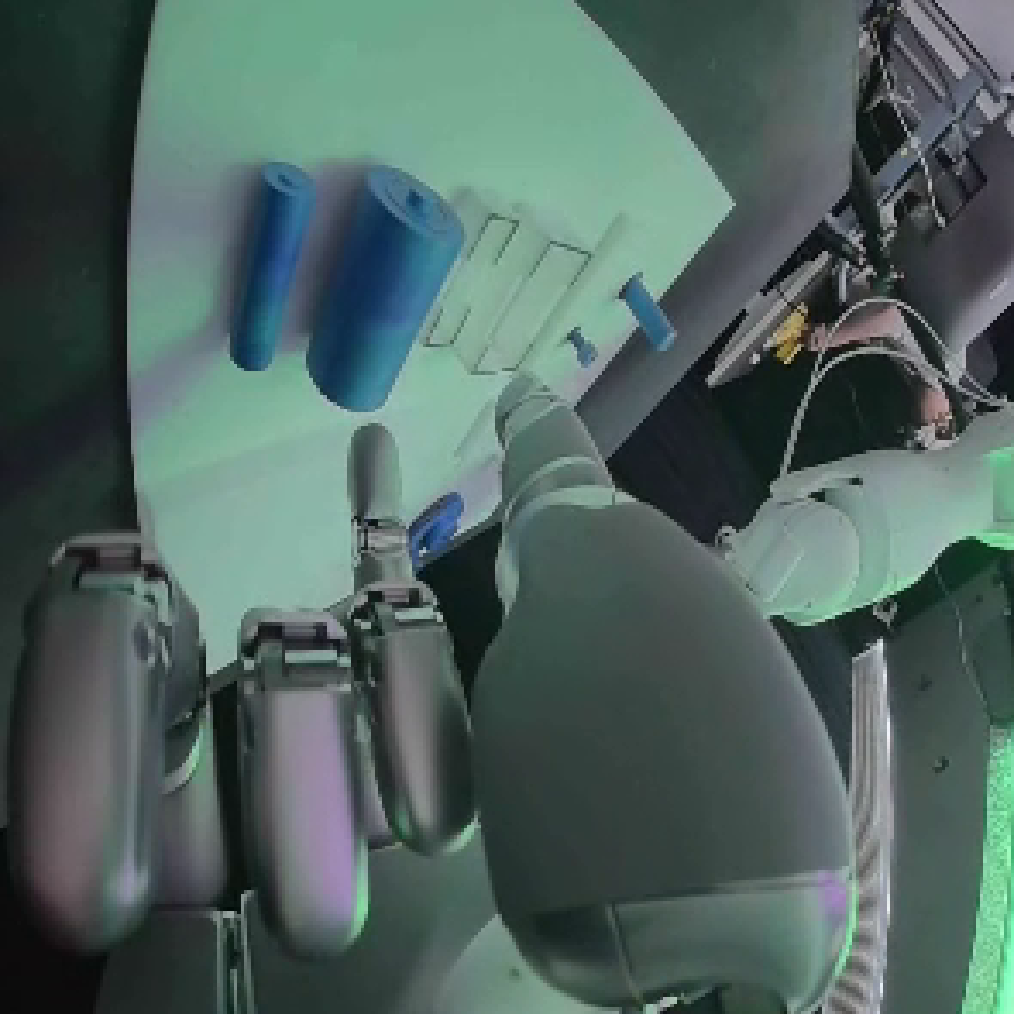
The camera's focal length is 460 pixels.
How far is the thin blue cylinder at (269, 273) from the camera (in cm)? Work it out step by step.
Real span ≈ 4.9 cm
Edge pixels: (250, 370), (290, 168)
Apparent span = √((290 - 250)² + (370 - 168)²) = 206 px
Distance from the camera = focal length · real span / apparent span = 460 · 4.9 / 206 = 10.9 cm
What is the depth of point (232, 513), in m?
0.20
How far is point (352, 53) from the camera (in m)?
0.09
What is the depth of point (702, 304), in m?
0.47
